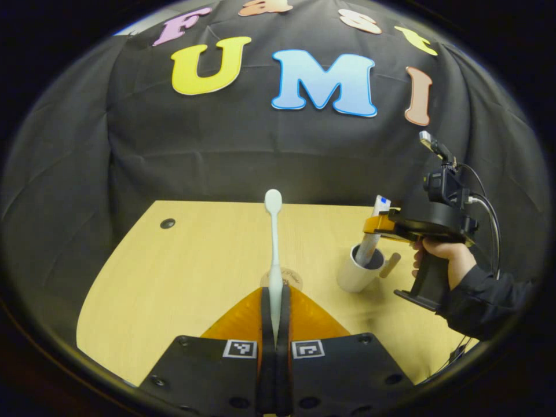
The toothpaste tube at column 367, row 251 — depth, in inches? Approx. 12.8in
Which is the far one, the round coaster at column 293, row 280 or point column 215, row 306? The round coaster at column 293, row 280
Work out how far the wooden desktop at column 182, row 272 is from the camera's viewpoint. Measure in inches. Approx. 15.8in
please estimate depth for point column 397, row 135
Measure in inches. Approx. 26.1in
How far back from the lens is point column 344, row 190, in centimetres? Approx. 85.8cm
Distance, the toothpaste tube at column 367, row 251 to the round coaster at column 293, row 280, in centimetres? Approx. 19.0cm
